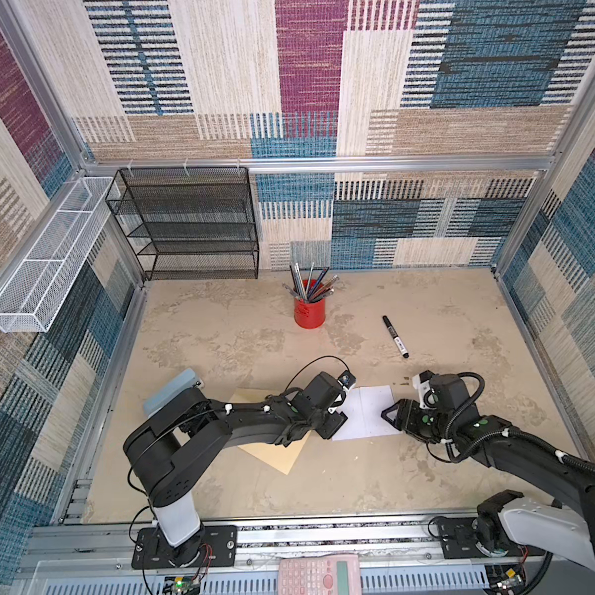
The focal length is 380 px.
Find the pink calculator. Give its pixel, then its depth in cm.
(315, 575), 70.7 cm
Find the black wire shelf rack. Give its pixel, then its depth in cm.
(179, 222), 110.5 cm
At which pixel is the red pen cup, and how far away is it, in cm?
(309, 314), 103.6 cm
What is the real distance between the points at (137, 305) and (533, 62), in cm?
120.8
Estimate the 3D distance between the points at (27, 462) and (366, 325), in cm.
85.9
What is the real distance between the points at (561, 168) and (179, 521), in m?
1.153
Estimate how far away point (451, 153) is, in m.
0.958
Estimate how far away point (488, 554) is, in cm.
73.2
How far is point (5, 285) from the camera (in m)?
0.674
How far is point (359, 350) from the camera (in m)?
1.048
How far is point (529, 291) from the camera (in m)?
1.113
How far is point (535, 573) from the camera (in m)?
0.717
